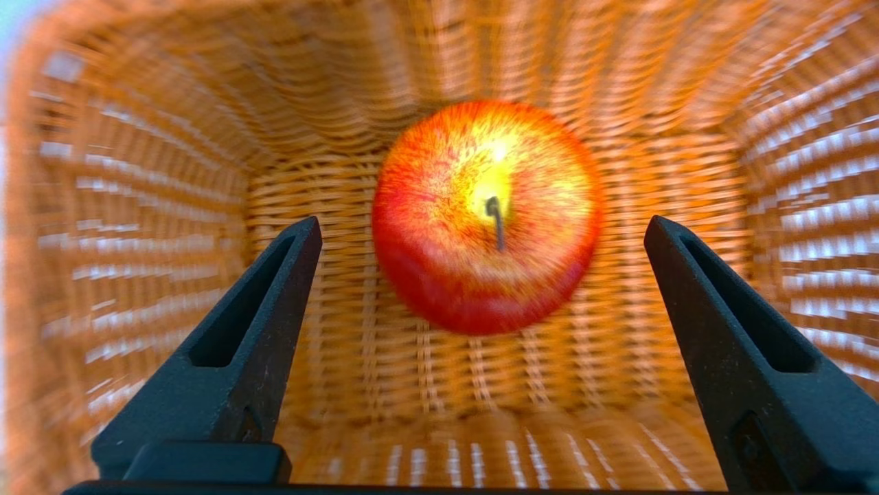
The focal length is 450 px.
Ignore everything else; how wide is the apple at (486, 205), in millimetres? 70 millimetres.
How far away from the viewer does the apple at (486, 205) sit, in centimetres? 13.2 centimetres.
